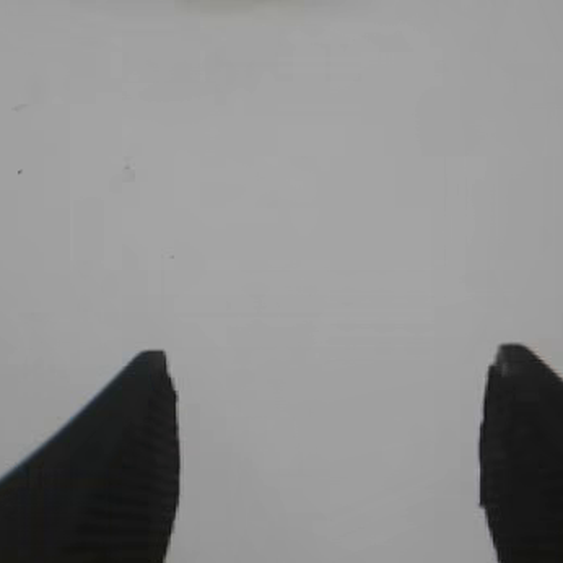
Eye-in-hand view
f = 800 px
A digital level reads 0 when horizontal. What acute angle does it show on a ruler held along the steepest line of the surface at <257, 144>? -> Roughly 0°
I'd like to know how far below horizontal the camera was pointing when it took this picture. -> Roughly 58°
